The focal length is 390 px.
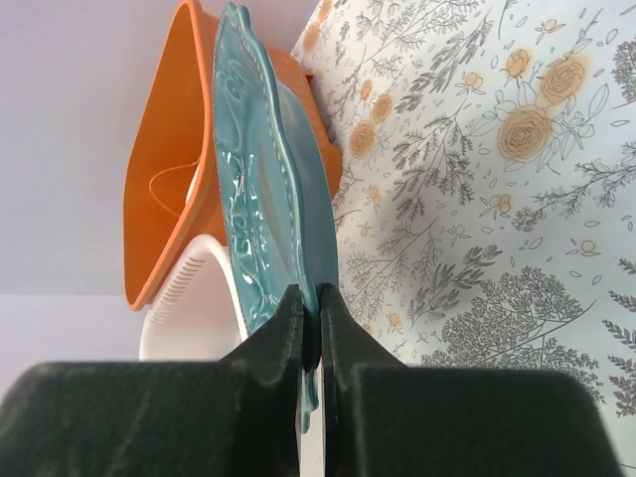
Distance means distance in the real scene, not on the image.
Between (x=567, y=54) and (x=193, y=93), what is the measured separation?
47.1 centimetres

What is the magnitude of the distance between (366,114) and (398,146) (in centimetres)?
6.9

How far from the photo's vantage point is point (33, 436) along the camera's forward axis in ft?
0.099

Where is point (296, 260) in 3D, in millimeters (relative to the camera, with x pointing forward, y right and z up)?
(119, -7, -5)

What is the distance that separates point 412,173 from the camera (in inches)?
14.32

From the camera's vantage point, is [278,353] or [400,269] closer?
[278,353]

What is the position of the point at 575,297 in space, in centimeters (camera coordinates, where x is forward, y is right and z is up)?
(24.6, 16.4, -3.5)

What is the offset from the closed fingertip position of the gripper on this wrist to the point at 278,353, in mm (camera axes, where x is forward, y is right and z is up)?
(-67, -7, -4)

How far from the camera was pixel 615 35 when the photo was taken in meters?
0.239

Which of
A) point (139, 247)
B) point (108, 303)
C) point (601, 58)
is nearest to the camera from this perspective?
point (601, 58)

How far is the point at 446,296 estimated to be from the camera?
1.064 feet

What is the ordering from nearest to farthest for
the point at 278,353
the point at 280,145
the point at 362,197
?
the point at 278,353
the point at 280,145
the point at 362,197

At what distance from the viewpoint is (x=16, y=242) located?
77.5 cm

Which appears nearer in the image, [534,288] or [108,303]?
[534,288]

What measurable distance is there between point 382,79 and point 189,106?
0.314 m

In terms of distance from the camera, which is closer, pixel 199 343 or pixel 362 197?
pixel 362 197

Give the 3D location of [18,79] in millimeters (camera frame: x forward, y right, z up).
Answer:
(508, -395, 214)

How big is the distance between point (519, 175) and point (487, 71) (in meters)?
0.093

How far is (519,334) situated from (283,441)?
0.853 feet

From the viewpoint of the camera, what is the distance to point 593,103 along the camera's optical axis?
0.245 metres

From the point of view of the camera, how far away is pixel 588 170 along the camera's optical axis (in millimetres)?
245

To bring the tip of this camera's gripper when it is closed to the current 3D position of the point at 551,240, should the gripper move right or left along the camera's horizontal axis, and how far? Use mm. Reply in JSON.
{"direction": "right", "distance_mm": 158}

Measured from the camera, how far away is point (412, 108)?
0.370 metres

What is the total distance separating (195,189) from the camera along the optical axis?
35.0 centimetres

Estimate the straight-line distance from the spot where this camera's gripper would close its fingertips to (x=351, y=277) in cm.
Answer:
27.8

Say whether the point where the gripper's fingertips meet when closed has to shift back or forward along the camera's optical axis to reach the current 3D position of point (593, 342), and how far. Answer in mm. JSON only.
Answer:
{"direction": "forward", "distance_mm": 87}

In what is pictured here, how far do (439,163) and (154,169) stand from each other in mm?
511
